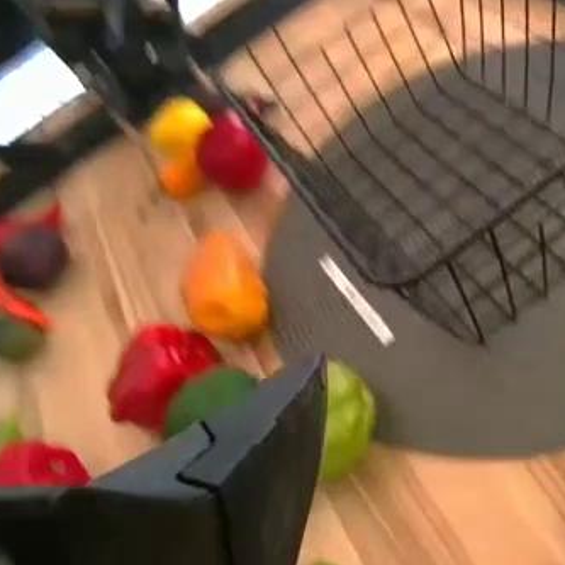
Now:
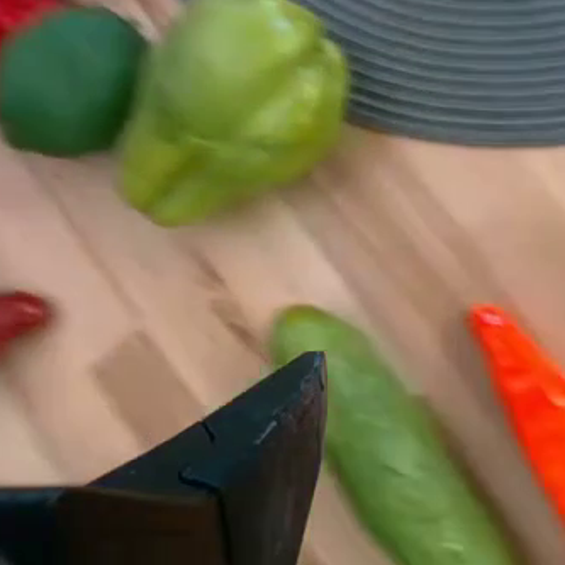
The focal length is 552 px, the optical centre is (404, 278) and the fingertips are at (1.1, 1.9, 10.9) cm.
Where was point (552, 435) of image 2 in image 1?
out of view
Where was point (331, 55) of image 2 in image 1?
[365, 397]
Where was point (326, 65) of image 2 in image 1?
[361, 402]
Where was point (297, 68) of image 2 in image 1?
[345, 401]
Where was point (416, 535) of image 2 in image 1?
out of view
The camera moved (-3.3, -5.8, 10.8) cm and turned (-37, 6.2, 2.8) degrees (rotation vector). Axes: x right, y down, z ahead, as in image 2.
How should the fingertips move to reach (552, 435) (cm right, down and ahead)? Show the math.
Match in image 1: out of view, so can't triangulate
Estimated depth ≈ 18.9 cm
Right of the camera = (x − centre x) × depth / focal length = (552 − 404) × 18.9 / 552 = 5.1 cm
Down from the camera = (y − centre y) × depth / focal length = (435 − 278) × 18.9 / 552 = 5.4 cm
From the fingertips = (right, down, depth) − fingertips = (5.1, 5.4, 18.9) − (1.1, 1.9, 10.9) = (4.0, 3.5, 8.0) cm
Between the fingers? no
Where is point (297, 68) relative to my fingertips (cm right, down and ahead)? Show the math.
Match in image 1: (345, 401)
Lens distortion: small, but the point shifts too little to triangulate reliably
Estimated depth ≈ 18.2 cm
Right of the camera = (x − centre x) × depth / focal length = (297 − 404) × 18.2 / 552 = -3.5 cm
Down from the camera = (y − centre y) × depth / focal length = (68 − 278) × 18.2 / 552 = -6.9 cm
From the fingertips = (right, down, depth) − fingertips = (-3.5, -6.9, 18.2) − (1.1, 1.9, 10.9) = (-4.6, -8.8, 7.3) cm
Between the fingers? no
